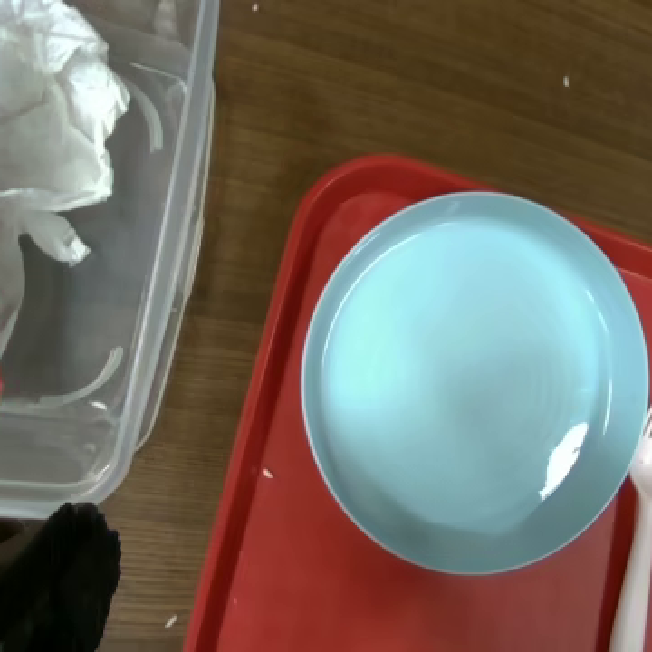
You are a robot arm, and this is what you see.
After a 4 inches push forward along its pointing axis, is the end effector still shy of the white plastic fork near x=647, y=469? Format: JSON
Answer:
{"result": true}
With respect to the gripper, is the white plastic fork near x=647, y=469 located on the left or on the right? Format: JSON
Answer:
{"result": "right"}
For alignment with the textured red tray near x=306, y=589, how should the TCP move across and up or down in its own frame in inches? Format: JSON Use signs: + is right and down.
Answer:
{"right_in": -1.7, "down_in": 6.3}
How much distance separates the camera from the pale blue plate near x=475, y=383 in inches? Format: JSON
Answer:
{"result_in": 11.9}
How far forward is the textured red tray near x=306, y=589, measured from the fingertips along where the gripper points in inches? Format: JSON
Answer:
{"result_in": 4.8}
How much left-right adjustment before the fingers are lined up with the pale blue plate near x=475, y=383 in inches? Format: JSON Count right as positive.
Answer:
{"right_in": 1.6}
